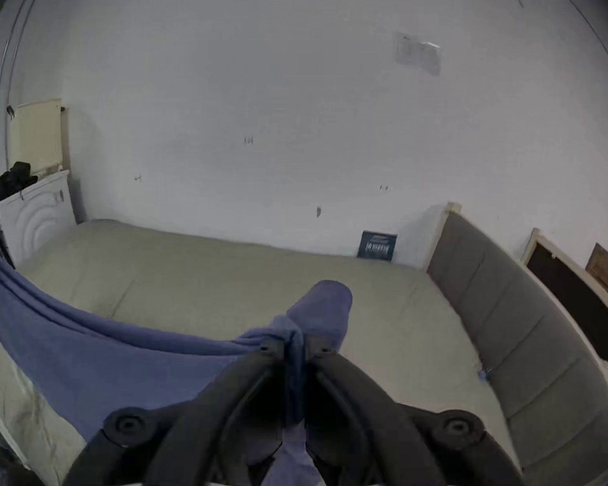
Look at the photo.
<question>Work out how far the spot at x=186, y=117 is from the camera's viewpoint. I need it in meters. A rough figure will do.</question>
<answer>0.81 metres</answer>
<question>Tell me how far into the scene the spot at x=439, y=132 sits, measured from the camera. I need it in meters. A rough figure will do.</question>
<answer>0.80 metres</answer>
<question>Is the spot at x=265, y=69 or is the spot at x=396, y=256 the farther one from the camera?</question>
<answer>the spot at x=396, y=256</answer>
